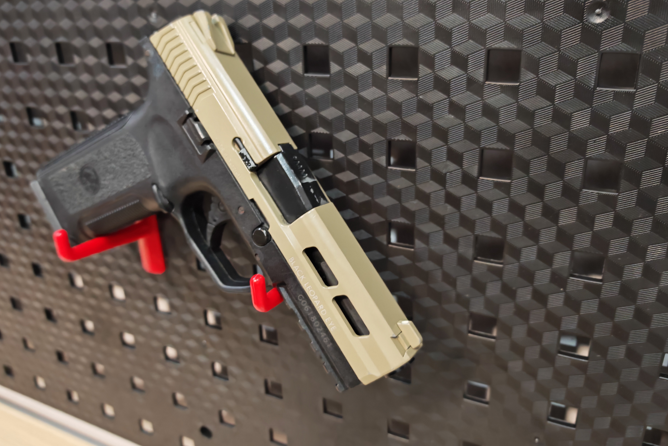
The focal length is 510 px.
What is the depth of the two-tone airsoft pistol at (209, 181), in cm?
25.2
